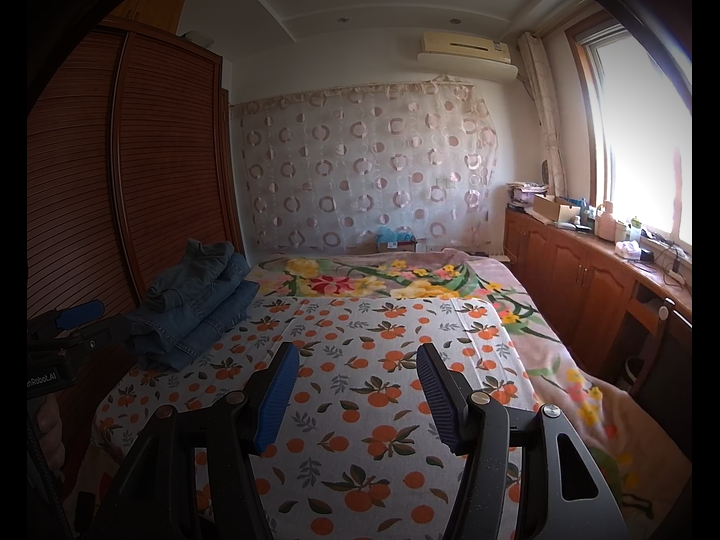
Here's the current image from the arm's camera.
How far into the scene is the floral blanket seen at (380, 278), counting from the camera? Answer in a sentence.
The distance from the camera to the floral blanket seen at (380, 278) is 3.8 feet.
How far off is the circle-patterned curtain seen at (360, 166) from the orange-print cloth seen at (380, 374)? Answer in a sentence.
From the orange-print cloth seen at (380, 374) to the circle-patterned curtain seen at (360, 166) it is 5.8 feet.
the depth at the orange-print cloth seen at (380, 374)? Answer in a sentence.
The estimated depth of the orange-print cloth seen at (380, 374) from the camera is 1.0 feet.
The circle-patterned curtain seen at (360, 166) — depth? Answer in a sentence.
In this image, the depth of the circle-patterned curtain seen at (360, 166) is roughly 5.9 feet.
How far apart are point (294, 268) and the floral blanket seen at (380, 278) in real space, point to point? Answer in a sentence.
The 3D distance between point (294, 268) and the floral blanket seen at (380, 278) comes to 1.4 feet.
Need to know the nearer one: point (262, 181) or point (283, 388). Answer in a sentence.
From the camera's viewpoint, the closer of point (262, 181) and point (283, 388) is point (283, 388).
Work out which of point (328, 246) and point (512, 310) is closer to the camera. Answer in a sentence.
Between point (512, 310) and point (328, 246), the nearer to the camera turns out to be point (512, 310).
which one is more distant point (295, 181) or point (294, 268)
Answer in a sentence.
Of the two, point (295, 181) and point (294, 268), the farther is point (295, 181).
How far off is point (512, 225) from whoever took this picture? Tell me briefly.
The depth of point (512, 225) is 5.5 feet.
